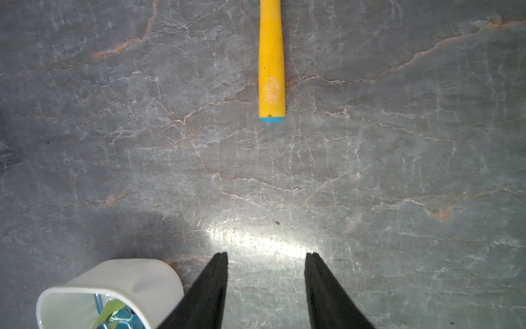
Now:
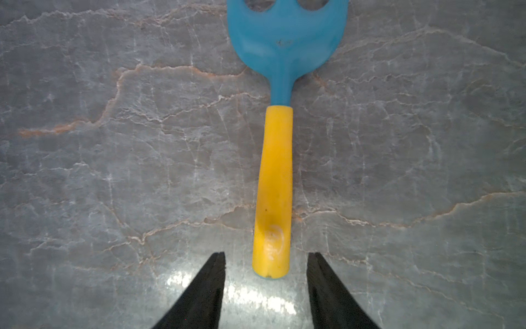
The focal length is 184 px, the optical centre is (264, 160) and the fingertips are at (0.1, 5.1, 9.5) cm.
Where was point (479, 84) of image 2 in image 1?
out of view
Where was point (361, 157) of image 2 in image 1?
[337, 28]
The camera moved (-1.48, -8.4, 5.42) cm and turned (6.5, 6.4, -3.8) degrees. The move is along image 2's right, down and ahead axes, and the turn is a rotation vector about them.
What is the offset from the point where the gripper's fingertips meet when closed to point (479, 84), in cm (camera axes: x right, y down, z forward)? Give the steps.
Same point in image 1: out of view, so can't triangulate
Depth by eye ≈ 11.8 cm
Right of the camera ≈ 13.9 cm
Down from the camera ≈ -4.5 cm
From the fingertips = (right, down, depth) − fingertips = (13.9, -4.5, 11.8) − (0.1, 5.1, 9.5) = (13.8, -9.6, 2.3) cm
Between the fingers? no
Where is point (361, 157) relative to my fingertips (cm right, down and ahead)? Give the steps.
Same point in image 1: (337, 28)
Lens distortion: small, but non-square pixels can throw off triangulation
Depth by eye ≈ 12.8 cm
Right of the camera = (x − centre x) × depth / focal length = (361 − 264) × 12.8 / 184 = 6.7 cm
Down from the camera = (y − centre y) × depth / focal length = (157 − 160) × 12.8 / 184 = -0.2 cm
From the fingertips = (right, down, depth) − fingertips = (6.7, -0.2, 12.8) − (0.1, 5.1, 9.5) = (6.6, -5.3, 3.3) cm
Between the fingers? no
